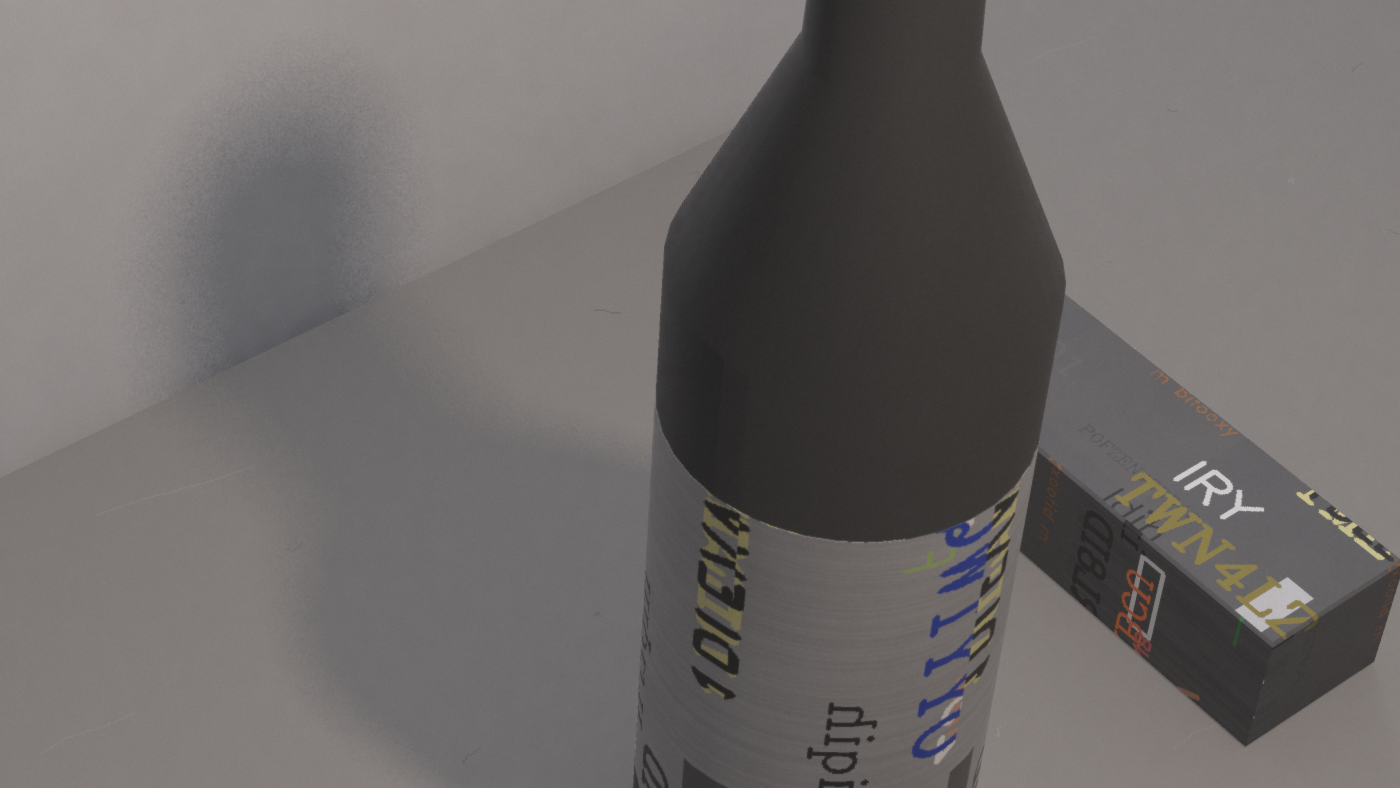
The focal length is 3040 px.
(1) For this image, is the camera closer to the surface at [163, 64] or not, when compared with the surface at [728, 342]? Write 1 for yes and 0 for no.
Solution: 0
(2) For this image, is the camera closer to the surface at [297, 288] or not, when compared with the surface at [934, 29]? Write 1 for yes and 0 for no.
Solution: 0
(3) how far apart the surface at [163, 64] and the surface at [934, 29]
Solution: roughly 27.4 cm
